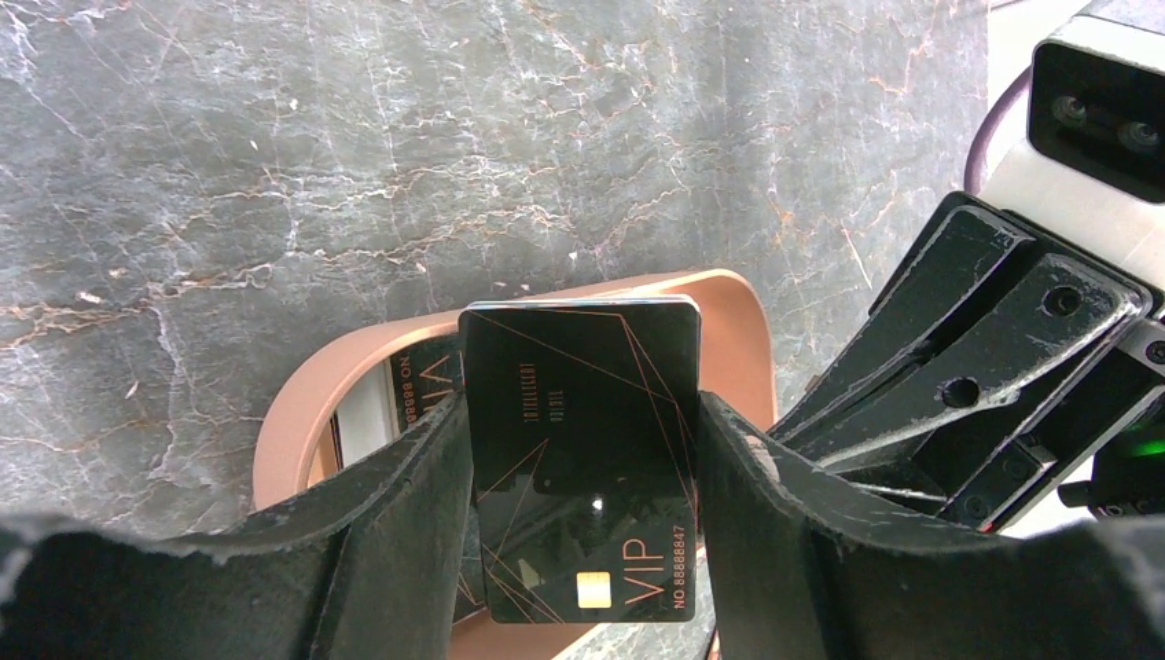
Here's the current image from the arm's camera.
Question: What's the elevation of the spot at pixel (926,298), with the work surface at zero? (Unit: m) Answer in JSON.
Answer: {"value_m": 0.115}

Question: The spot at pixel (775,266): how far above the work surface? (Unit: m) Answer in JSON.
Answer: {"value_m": 0.000}

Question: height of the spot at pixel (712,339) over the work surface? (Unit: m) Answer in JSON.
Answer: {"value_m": 0.019}

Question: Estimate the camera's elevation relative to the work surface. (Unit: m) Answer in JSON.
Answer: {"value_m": 0.168}

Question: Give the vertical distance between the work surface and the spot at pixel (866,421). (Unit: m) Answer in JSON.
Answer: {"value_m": 0.105}

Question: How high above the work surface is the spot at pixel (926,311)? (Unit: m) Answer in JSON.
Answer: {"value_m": 0.115}

